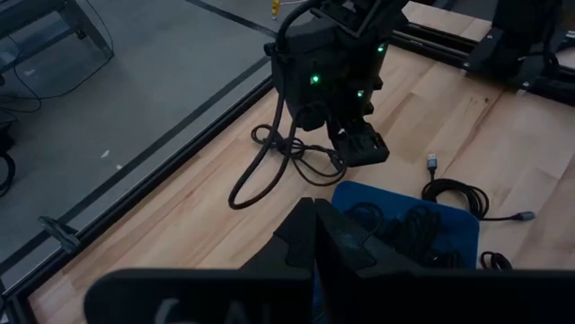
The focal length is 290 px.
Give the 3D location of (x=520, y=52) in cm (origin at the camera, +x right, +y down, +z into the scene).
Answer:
(42.8, -20.8, 53.3)

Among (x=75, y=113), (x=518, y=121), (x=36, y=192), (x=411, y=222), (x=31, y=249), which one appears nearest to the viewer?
(x=411, y=222)

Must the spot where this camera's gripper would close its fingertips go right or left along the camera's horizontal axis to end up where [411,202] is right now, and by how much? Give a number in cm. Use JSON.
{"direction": "right", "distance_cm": 15.7}

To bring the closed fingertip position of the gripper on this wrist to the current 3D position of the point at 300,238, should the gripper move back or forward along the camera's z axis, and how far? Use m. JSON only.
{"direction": "back", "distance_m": 0.037}

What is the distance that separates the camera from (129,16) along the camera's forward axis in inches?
104.68

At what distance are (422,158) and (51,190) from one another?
1.972 meters

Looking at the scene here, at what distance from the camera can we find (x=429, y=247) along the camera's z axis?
0.371 metres

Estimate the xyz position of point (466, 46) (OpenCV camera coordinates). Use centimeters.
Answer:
(39.0, -26.0, 63.4)

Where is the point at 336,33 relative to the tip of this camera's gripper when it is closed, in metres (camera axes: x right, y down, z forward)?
(0.034, -0.143, 0.165)

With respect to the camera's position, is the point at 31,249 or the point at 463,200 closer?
the point at 463,200

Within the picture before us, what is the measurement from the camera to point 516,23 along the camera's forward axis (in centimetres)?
48.4

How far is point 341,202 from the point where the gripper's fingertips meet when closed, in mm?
332

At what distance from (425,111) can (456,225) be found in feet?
0.853

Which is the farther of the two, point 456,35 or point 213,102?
point 213,102

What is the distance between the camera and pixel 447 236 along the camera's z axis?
0.395 m

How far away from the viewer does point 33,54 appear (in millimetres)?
2206

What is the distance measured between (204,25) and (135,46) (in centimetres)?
59.0

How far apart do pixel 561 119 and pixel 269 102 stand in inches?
21.53

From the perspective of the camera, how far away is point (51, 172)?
5.656 ft

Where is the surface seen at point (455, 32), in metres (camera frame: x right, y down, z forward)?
(0.388, -0.309, 0.676)

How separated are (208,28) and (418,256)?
2.519m

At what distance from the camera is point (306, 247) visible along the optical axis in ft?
0.226

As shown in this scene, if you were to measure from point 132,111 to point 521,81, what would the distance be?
2.050 m

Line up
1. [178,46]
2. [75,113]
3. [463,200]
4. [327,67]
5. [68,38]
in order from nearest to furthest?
[327,67] → [463,200] → [75,113] → [178,46] → [68,38]

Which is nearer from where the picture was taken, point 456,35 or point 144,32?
point 456,35

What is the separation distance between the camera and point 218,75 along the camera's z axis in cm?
203.6

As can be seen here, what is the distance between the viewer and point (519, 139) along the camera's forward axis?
503 millimetres
